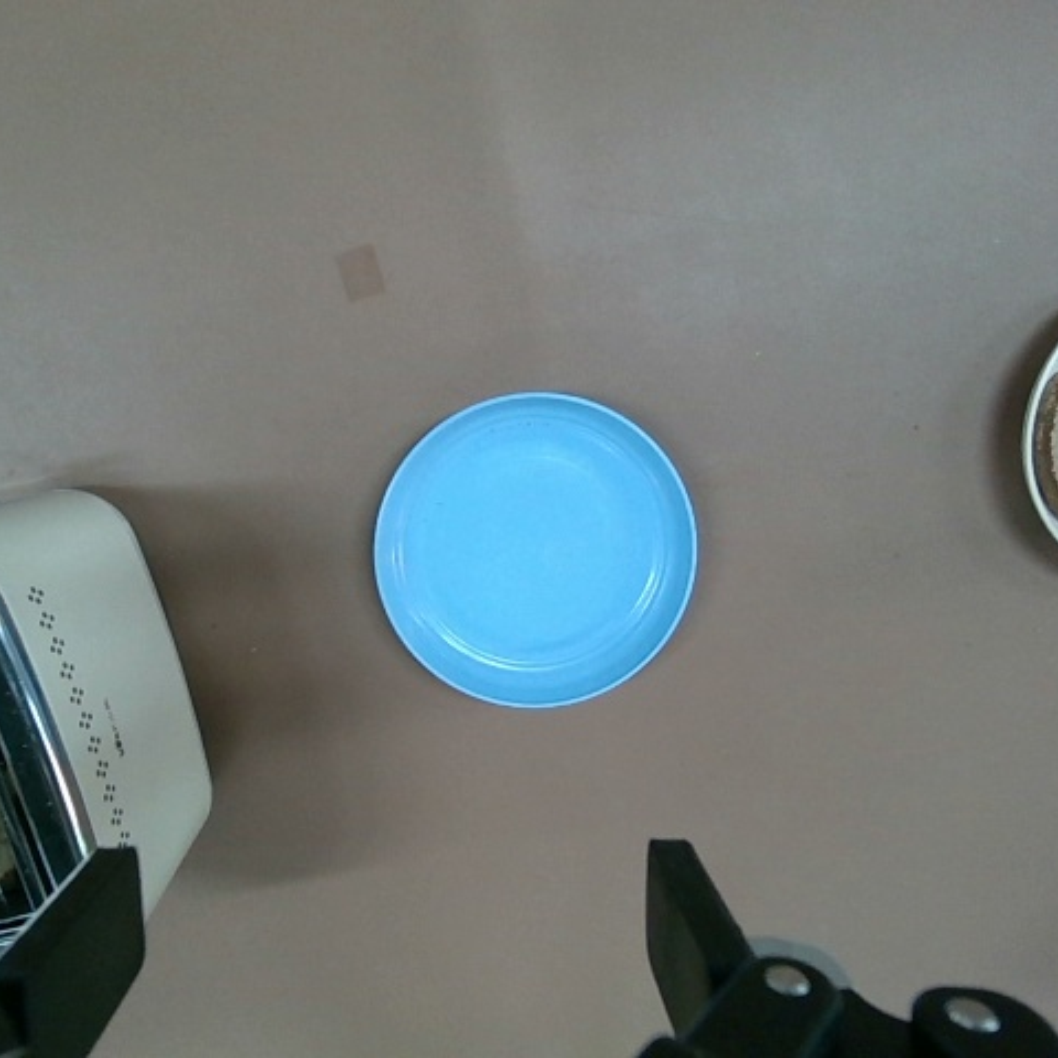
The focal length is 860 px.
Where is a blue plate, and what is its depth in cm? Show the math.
Location: (538, 527)
Edge pixels: (375, 549), (695, 549)
Span in the image = 695 − 375 = 320 px
Physical span ≈ 19.9 cm
Depth = focal length × physical span ÷ span in the image = 860 × 19.9 ÷ 320 = 53.5 cm
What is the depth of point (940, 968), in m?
0.60
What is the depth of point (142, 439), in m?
0.54
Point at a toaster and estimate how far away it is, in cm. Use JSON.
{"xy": [14, 600], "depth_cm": 38.9}
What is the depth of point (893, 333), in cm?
52.3
